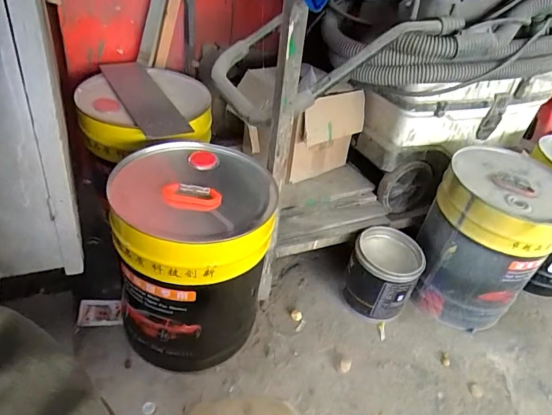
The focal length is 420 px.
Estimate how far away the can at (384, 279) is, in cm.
96.1
